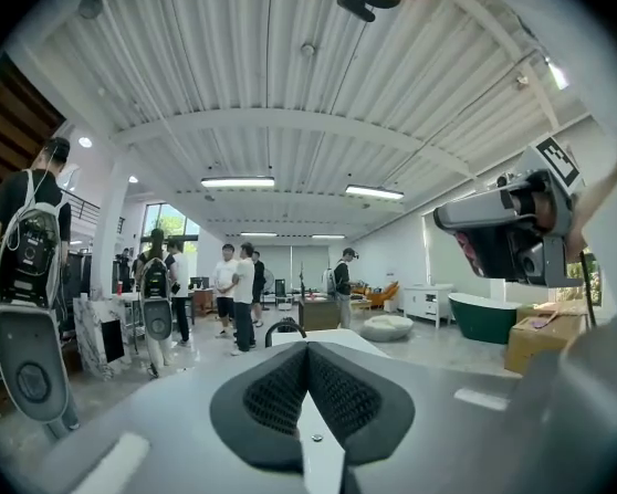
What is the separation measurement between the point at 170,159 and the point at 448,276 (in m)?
5.674

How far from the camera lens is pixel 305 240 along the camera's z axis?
5257 millimetres

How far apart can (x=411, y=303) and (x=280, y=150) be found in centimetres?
395.5

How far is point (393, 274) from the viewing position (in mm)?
4653

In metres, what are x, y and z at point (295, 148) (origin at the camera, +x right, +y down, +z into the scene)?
(-0.185, -1.434, 2.255)

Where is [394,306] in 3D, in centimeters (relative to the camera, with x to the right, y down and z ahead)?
(247.4, 169.9, 429.9)

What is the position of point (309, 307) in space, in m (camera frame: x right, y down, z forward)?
(0.006, 0.792, 2.077)

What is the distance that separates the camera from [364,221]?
5169 millimetres

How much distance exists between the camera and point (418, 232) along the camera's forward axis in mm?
3855

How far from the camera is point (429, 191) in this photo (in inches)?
124.78

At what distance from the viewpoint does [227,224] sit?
4.987 metres

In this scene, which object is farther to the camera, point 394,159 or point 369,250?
point 369,250

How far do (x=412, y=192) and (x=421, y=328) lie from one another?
2.950m

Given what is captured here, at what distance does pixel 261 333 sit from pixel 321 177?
316.5 cm

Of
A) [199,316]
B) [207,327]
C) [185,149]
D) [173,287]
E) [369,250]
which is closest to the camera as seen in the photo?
[173,287]

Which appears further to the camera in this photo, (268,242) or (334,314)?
(268,242)

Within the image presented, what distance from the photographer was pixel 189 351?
6.035 ft

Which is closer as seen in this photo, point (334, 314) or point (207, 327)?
point (334, 314)

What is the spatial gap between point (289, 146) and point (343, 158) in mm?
865

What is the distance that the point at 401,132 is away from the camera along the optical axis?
6.012 feet

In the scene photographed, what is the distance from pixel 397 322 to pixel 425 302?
0.952 meters

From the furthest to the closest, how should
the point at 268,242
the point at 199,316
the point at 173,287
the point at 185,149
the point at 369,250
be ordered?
the point at 369,250
the point at 268,242
the point at 199,316
the point at 185,149
the point at 173,287

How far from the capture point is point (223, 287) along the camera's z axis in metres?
2.580
